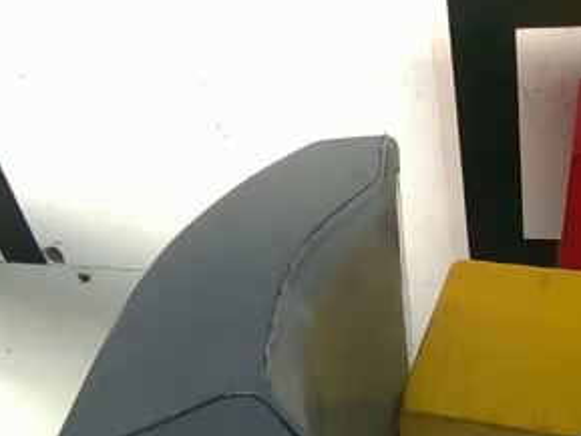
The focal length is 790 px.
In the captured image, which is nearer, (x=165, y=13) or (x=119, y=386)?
(x=119, y=386)

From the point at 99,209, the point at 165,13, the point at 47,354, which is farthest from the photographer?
the point at 47,354

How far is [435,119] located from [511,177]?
0.029m

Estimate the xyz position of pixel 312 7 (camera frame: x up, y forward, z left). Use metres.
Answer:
(0.059, 0.222, -0.007)

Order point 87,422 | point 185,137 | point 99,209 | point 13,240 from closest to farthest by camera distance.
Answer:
point 87,422 → point 185,137 → point 99,209 → point 13,240

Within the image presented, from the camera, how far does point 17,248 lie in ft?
1.066

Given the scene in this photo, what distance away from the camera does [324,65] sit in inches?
9.10

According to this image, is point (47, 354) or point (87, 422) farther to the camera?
point (47, 354)

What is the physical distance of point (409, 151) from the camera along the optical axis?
0.238 m

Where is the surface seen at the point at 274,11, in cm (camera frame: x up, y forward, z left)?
(5.9, 22.7, 0.4)

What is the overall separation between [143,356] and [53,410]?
327 millimetres

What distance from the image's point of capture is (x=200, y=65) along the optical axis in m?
0.246

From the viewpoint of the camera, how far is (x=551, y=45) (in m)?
0.204

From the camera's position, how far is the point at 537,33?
203 mm

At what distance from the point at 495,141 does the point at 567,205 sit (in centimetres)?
4.9

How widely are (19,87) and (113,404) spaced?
21.8 centimetres

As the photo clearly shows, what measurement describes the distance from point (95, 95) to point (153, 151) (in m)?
0.026

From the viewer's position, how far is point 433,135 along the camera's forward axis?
23.2 cm

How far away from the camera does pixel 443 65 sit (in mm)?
218

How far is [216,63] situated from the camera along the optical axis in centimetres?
24.3

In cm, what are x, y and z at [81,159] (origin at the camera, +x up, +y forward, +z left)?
(2.0, 28.5, 7.2)

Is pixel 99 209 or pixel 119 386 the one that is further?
pixel 99 209
